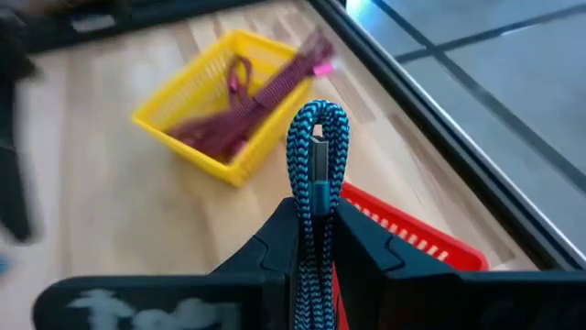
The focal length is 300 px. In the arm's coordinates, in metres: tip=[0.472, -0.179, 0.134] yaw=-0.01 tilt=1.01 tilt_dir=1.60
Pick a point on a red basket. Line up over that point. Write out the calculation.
Red basket: at (442, 247)
Where the gripper would land: (320, 214)
Offset right in the image: about 0.081 m
Offset up in the image: about 0.021 m (measured in the arm's xy plane; from this camera angle, the point appears below the landing spot)
Image right, in the arm's axes = (cos(yaw), sin(yaw)) = (cos(-0.01), sin(-0.01)) = (1.000, -0.010)
Image up, in the arm's axes = (-sin(yaw), cos(yaw)) = (0.010, 1.000)
Move = offset right * image right + offset up * image up = 0.081 * (1.000, -0.010) + 0.021 * (0.010, 1.000) = (0.081, 0.020) m
Goal = tip + move = (0.472, -0.179) + (0.081, 0.020) = (0.553, -0.159) m
Length of the move = sqrt(0.081^2 + 0.020^2) = 0.083 m
Already lined up (within 0.02 m)? 0.083 >= 0.02, so no
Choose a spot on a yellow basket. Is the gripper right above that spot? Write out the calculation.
Yellow basket: at (192, 96)
Where the gripper would land: (320, 214)
Offset right in the image: about -0.116 m
Offset up in the image: about 0.182 m
Image right, in the arm's axes = (cos(yaw), sin(yaw)) = (cos(-0.01), sin(-0.01)) = (1.000, -0.010)
Image up, in the arm's axes = (-sin(yaw), cos(yaw)) = (0.010, 1.000)
Move = offset right * image right + offset up * image up = -0.116 * (1.000, -0.010) + 0.182 * (0.010, 1.000) = (-0.114, 0.183) m
Goal = tip + move = (0.472, -0.179) + (-0.114, 0.183) = (0.358, 0.004) m
Length of the move = sqrt((-0.114)^2 + 0.183^2) = 0.216 m
Lined up (within 0.02 m)? 0.216 >= 0.02, so no
